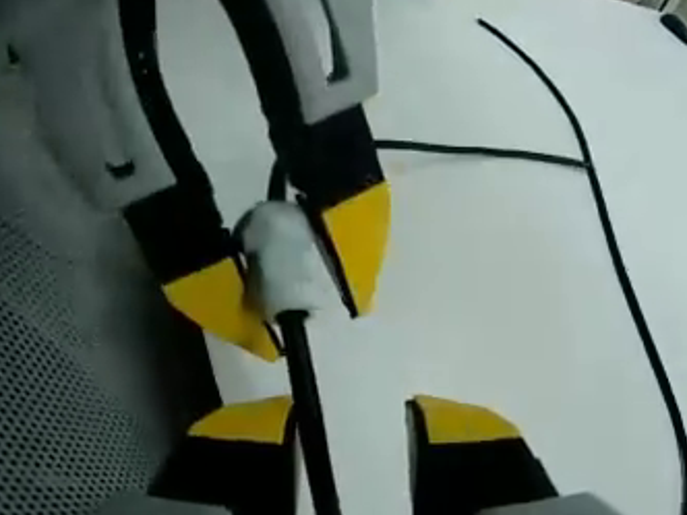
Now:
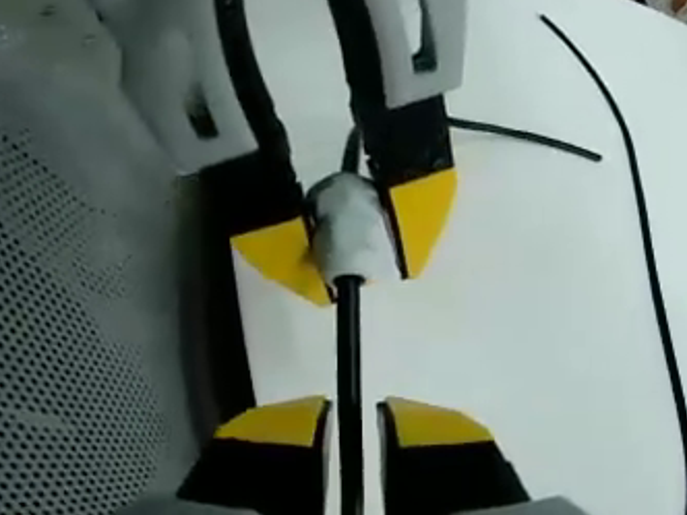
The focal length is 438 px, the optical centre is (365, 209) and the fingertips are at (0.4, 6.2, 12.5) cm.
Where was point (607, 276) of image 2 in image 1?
[568, 267]
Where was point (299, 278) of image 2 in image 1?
[241, 327]
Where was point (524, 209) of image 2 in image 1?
[477, 219]
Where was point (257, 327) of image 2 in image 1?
[222, 370]
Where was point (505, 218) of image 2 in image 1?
[458, 230]
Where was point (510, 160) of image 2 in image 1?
[459, 173]
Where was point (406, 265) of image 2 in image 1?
[352, 298]
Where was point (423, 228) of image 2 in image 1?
[364, 254]
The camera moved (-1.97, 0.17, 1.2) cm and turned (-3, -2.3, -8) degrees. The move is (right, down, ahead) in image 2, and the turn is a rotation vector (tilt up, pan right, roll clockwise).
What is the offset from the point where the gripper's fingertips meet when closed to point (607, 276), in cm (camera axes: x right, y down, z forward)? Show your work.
In image 1: (568, 267)
Lens distortion: too large to triangulate
Depth ≈ 28.5 cm
Right of the camera ≈ 17.9 cm
Down from the camera ≈ 4.9 cm
Offset = (right, down, depth) - fingertips = (17.9, 4.9, 28.5) - (0.4, 6.2, 12.5) = (17.5, -1.3, 16.0) cm
Would closing now pinch that exact spot? no
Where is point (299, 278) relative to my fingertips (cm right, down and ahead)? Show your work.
In image 1: (241, 327)
Lens distortion: too large to triangulate
Depth ≈ 13.1 cm
Right of the camera = (x - centre x) * depth / focal length = (299 - 365) * 13.1 / 438 = -2.0 cm
Down from the camera = (y - centre y) * depth / focal length = (278 - 209) * 13.1 / 438 = 2.1 cm
Offset = (right, down, depth) - fingertips = (-2.0, 2.1, 13.1) - (0.4, 6.2, 12.5) = (-2.4, -4.1, 0.6) cm
Would closing now pinch that exact spot? no
